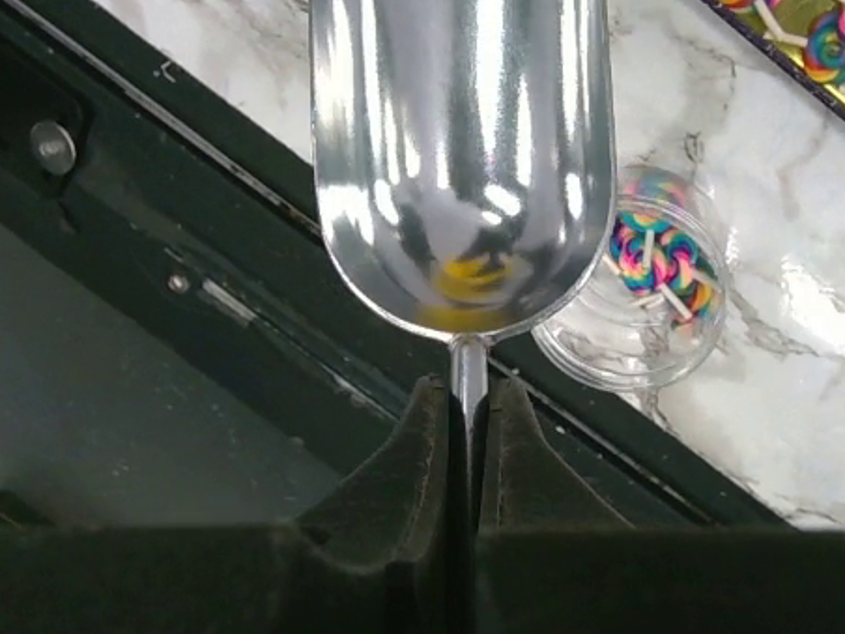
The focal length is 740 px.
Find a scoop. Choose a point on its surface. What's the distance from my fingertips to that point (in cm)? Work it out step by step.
Where the fingertips would meet: at (479, 398), depth ≈ 14.9 cm
Scoop: at (460, 34), depth ≈ 11.1 cm
Forward = object depth - fingertip depth = 11.1 - 14.9 = -3.8 cm
Right of the fingertips ≈ -0.1 cm
Down from the fingertips ≈ -6.0 cm
Straight-line distance = √(forward² + right² + down²) = √((-3.8)² + (-0.1)² + (-6.0)²) = 7.1 cm
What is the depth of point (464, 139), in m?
0.115
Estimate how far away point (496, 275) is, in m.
0.121
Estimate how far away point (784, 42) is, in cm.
28.8
